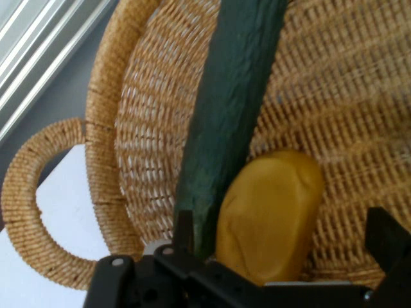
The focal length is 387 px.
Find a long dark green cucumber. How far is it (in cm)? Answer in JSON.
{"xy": [231, 109], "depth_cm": 22.0}
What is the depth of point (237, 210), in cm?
21.7
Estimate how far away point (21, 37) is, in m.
0.415
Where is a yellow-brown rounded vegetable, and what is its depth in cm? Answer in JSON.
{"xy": [270, 212], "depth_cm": 21.0}
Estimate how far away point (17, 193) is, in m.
0.214
